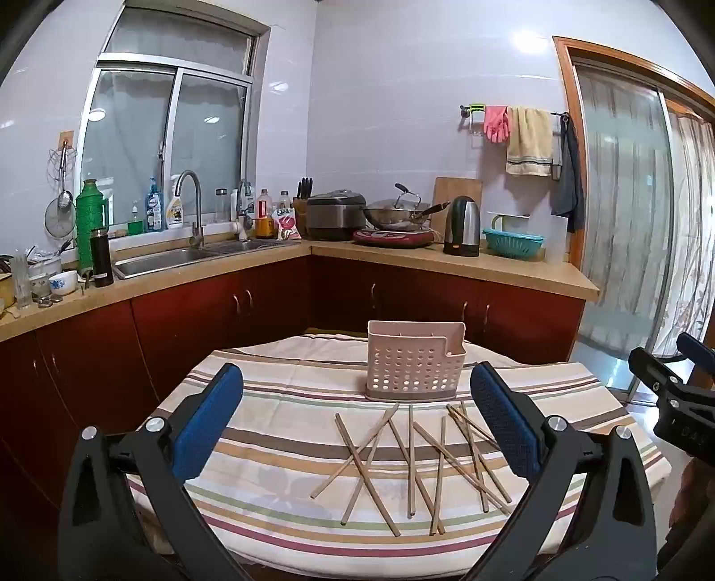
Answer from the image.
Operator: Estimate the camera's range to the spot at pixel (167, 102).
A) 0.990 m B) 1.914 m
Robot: A
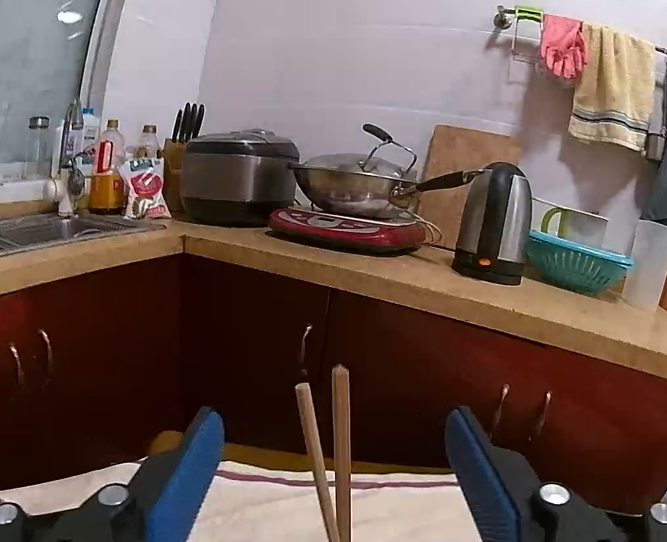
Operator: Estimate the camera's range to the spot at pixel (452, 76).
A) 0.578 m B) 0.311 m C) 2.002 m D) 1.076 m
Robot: D
